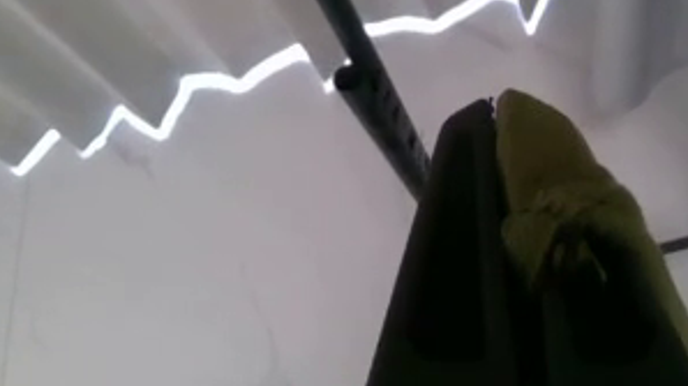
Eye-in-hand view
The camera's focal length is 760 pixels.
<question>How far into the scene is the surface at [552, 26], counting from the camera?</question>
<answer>Approximately 139.1 centimetres.</answer>
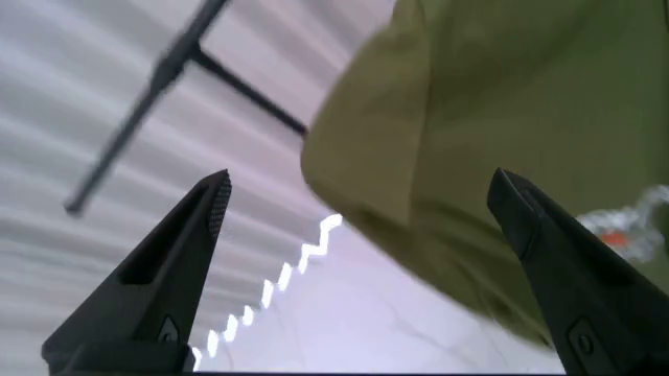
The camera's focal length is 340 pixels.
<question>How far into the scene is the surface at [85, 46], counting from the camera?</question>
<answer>Approximately 94.8 centimetres.</answer>
